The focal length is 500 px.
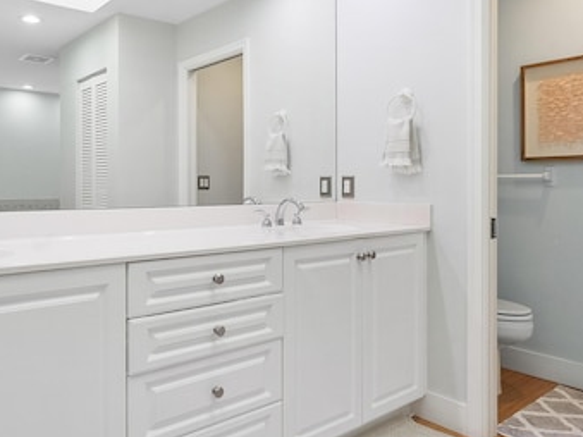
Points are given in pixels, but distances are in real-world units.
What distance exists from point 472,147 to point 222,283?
130 cm

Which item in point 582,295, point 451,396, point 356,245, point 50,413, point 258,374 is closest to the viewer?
point 50,413

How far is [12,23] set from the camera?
161 centimetres

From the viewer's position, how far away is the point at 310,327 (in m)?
1.85

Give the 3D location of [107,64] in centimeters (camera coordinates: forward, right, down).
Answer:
(189, -75, -63)

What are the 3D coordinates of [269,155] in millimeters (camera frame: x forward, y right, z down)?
(2552, -129, -327)

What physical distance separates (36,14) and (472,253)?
2007mm

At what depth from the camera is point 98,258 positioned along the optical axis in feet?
4.03

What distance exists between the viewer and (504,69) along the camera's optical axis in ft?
10.2

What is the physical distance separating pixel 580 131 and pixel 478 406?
1556mm

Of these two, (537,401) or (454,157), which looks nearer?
(454,157)

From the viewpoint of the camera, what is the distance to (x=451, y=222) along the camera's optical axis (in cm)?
235

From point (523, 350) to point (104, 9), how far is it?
9.47 feet

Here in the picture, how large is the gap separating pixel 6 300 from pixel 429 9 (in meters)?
2.13

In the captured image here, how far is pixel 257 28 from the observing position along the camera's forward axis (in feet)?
8.02

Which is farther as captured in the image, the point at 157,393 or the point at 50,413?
the point at 157,393

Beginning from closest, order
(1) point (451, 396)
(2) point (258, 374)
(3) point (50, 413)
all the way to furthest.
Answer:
1. (3) point (50, 413)
2. (2) point (258, 374)
3. (1) point (451, 396)

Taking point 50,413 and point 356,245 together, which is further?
point 356,245

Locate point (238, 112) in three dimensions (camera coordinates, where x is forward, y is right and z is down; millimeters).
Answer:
(2430, -276, -529)

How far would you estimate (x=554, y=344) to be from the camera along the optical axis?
3.05 meters

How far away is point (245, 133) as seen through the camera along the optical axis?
247cm

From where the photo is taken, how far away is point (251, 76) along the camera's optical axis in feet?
8.08

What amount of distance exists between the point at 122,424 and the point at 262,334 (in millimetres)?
527
